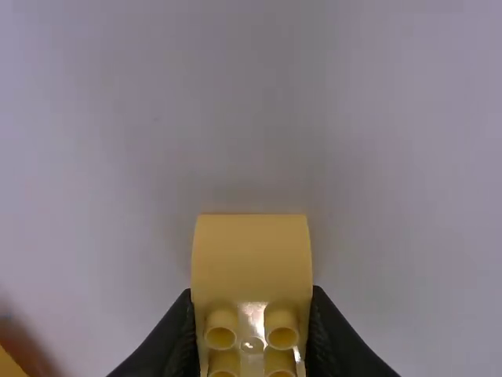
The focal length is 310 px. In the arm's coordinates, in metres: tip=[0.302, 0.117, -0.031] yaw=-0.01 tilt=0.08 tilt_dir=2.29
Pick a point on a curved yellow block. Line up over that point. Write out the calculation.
Curved yellow block: pixel (251, 260)
Where the gripper would land: (254, 305)
Error right in the image ≈ 0.000 m
Error up in the image ≈ 0.021 m
Image right, in the arm's axes = (cos(yaw), sin(yaw)) = (cos(-0.01), sin(-0.01)) = (1.000, -0.010)
Image up, in the arm's axes = (-sin(yaw), cos(yaw)) = (0.010, 1.000)
Move = error right × image right + error up × image up = 0.000 × (1.000, -0.010) + 0.021 × (0.010, 1.000) = (0.000, 0.021) m
Goal = tip + move = (0.302, 0.117) + (0.000, 0.021) = (0.302, 0.138) m
Length of the move = √(0.000² + 0.021²) = 0.021 m
Lined up to begin with (within 0.02 m)? 0.021 ≥ 0.02, so no
